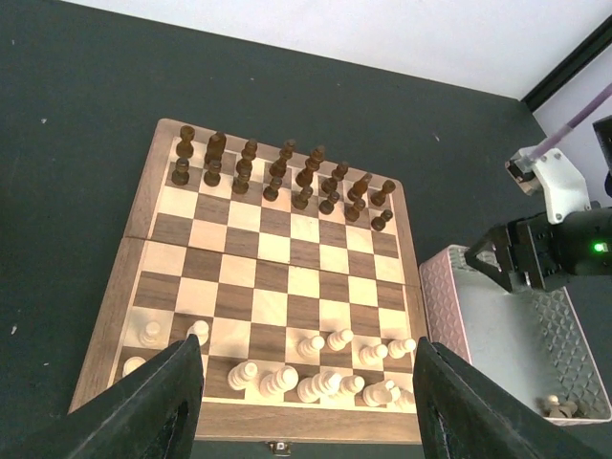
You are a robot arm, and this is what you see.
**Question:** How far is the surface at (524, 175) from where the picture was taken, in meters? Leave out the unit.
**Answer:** 0.342

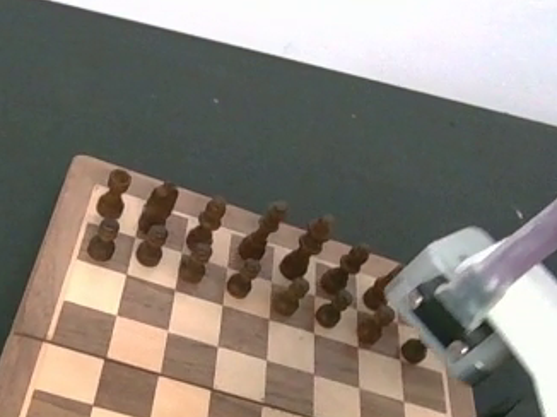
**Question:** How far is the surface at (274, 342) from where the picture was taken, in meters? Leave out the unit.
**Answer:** 0.400

